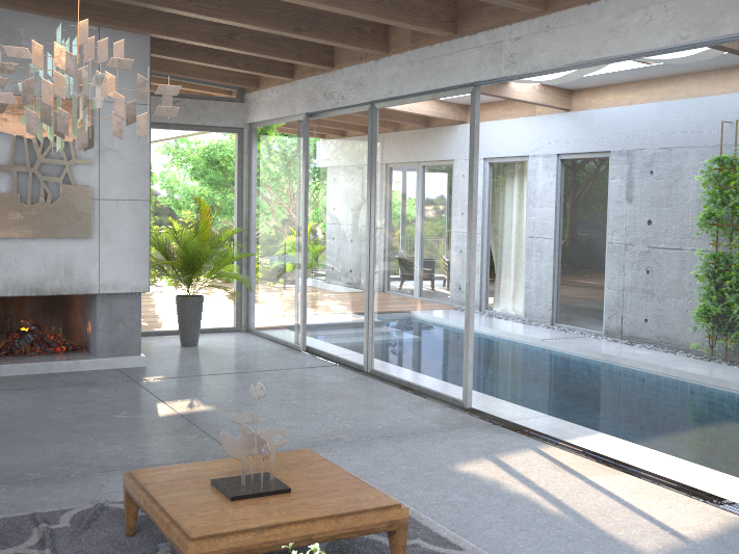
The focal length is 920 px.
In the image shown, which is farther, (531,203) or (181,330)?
(531,203)

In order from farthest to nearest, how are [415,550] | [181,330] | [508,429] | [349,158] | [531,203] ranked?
[531,203] > [181,330] > [349,158] > [508,429] > [415,550]

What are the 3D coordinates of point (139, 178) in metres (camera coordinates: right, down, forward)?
(-2.33, -1.00, 9.42)

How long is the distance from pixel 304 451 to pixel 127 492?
3.19 ft

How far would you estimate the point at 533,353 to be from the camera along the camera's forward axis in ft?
36.8

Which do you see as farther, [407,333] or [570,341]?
[570,341]

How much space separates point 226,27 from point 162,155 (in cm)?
300

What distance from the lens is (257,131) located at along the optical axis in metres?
11.9

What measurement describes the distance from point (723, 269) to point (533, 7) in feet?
16.3

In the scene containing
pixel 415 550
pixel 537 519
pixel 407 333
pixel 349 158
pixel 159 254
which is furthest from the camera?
pixel 159 254

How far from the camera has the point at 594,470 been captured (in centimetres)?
609

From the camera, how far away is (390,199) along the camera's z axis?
29.5 feet

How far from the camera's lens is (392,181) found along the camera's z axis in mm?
8933

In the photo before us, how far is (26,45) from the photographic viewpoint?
28.9ft

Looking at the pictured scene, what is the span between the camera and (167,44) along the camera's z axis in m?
9.91

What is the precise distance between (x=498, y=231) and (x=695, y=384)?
554 cm

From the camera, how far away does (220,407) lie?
7760 millimetres

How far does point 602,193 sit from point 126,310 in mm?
6478

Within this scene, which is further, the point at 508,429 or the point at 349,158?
the point at 349,158

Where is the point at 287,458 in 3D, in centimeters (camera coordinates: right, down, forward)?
(-44, 98, 499)

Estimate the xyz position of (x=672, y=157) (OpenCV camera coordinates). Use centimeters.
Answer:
(371, -146, 1115)

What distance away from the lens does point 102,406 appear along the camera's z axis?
7.73 metres

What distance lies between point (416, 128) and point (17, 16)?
3911 mm
